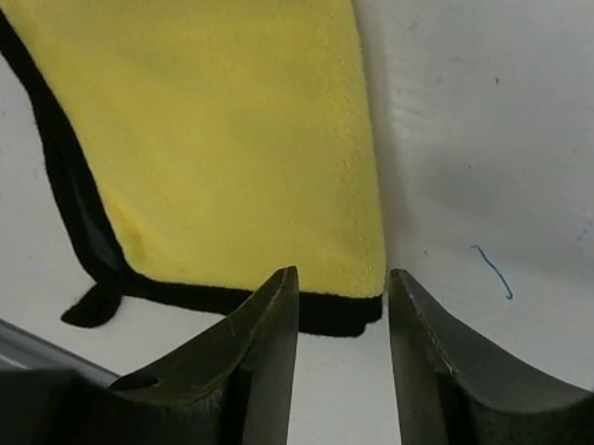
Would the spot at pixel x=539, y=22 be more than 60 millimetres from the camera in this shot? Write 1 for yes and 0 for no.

1

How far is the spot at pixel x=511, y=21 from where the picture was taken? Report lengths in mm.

157 millimetres.

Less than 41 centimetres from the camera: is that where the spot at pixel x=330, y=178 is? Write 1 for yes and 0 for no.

1

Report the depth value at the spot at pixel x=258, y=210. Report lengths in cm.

20.9 centimetres.

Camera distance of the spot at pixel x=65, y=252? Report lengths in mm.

290 millimetres.

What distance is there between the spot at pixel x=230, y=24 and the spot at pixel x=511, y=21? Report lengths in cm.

9.1 centimetres.

